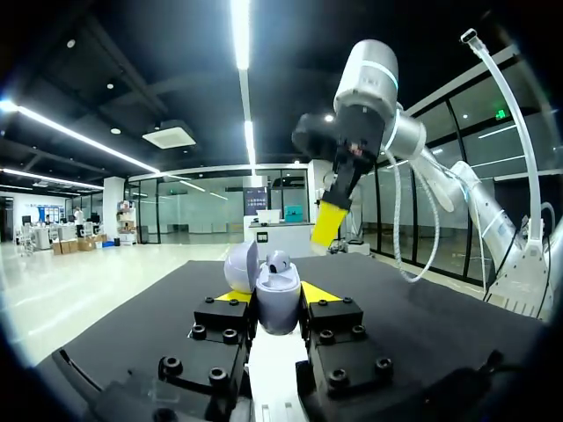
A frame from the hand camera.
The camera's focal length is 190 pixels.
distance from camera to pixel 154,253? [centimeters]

344 centimetres.

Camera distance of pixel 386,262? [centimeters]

263 centimetres.

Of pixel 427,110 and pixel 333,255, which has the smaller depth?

Pixel 333,255.

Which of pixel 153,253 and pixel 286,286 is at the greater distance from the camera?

Pixel 153,253.

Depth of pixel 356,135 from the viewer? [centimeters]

19 centimetres.

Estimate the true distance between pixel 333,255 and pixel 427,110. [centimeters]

269 centimetres.

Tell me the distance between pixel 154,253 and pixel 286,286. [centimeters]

457 centimetres.

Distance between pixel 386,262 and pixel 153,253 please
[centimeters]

476 centimetres.

